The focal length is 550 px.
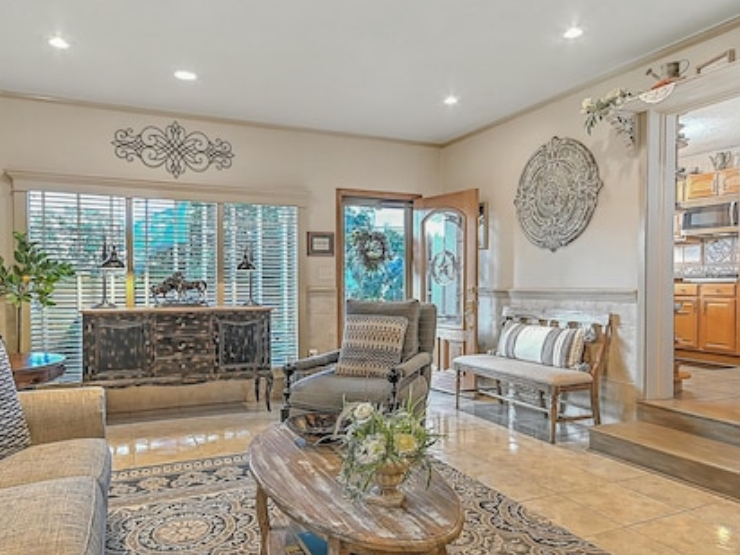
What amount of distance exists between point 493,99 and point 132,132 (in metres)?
3.18

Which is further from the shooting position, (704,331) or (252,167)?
(704,331)

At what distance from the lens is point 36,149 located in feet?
14.9

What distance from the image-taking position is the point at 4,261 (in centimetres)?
440

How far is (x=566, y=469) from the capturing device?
11.0ft

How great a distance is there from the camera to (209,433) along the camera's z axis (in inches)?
162

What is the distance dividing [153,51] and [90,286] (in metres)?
2.15

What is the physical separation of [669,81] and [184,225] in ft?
13.1

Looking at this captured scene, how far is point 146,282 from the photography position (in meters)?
4.89

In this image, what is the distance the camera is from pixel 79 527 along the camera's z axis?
5.07 feet

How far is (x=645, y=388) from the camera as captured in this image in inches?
155

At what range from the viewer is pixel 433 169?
20.5 feet

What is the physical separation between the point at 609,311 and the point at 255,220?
325 cm

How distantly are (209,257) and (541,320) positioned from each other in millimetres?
3072

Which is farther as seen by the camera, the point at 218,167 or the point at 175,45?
the point at 218,167

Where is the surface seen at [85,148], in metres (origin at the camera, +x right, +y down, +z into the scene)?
(-2.46, -1.11, 4.69)

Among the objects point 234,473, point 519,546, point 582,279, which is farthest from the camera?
point 582,279

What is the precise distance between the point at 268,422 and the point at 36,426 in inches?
90.9

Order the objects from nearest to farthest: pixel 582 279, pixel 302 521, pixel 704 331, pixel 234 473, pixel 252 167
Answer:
pixel 302 521, pixel 234 473, pixel 582 279, pixel 252 167, pixel 704 331

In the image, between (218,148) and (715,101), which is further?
(218,148)

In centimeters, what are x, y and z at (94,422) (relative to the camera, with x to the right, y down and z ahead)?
(-124, 65, 242)

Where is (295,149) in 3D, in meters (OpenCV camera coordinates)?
(-0.75, -1.28, 5.50)

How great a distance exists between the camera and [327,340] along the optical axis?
5615 millimetres
